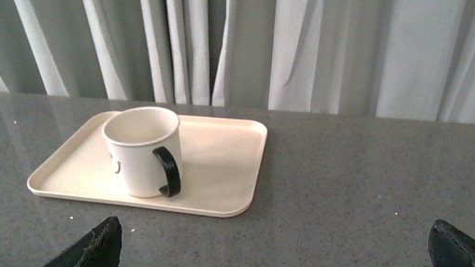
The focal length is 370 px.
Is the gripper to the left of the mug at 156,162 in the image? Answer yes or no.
no
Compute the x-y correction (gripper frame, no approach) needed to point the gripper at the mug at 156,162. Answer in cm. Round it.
left 11 cm; down 17 cm
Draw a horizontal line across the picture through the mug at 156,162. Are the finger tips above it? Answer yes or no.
no
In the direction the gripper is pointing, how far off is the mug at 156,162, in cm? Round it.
about 29 cm
